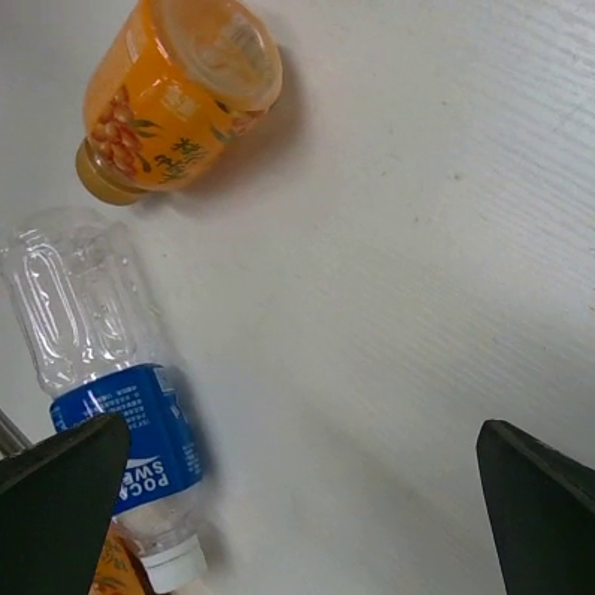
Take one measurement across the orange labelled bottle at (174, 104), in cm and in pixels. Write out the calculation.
Real size ≈ 6.2 cm
Opposite edges: (103, 57), (229, 141)
Size in pixels = √((229 − 103)² + (141 − 57)²) = 151 px
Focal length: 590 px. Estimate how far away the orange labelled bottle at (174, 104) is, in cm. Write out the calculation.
Depth = focal length × real size / size in pixels = 590 × 6.2 / 151 = 24.2 cm
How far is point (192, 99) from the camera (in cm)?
22.5
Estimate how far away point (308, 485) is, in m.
0.303
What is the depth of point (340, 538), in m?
0.298
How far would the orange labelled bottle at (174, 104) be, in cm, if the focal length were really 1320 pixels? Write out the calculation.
Depth = focal length × real size / size in pixels = 1320 × 6.2 / 151 = 54.2 cm
